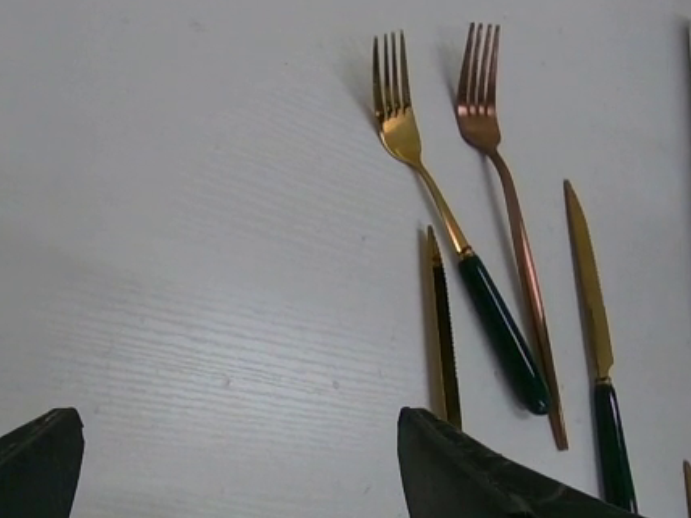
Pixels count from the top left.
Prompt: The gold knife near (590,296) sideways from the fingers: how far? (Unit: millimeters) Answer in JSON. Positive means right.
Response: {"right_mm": 182}

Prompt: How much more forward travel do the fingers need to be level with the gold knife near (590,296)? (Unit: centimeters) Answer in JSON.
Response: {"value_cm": 15}

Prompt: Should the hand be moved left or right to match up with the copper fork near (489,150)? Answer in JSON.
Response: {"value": "right"}

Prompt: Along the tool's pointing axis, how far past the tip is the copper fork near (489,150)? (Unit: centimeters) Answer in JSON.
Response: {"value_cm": 20}

